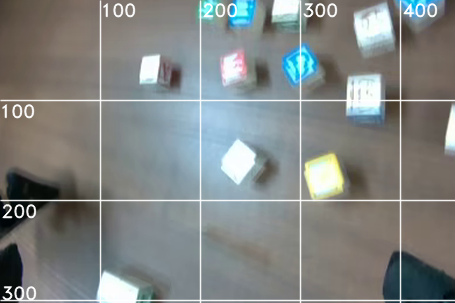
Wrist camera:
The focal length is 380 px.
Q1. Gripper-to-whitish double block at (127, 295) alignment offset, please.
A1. Adjust 88mm left and 277mm down.

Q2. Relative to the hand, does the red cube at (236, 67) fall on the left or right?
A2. Hmm, right.

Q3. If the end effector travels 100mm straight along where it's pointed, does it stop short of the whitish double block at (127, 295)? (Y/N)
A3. Y

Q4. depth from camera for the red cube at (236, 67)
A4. It's roughly 422mm from the lens.

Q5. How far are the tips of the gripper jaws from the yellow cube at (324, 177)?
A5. About 271mm.

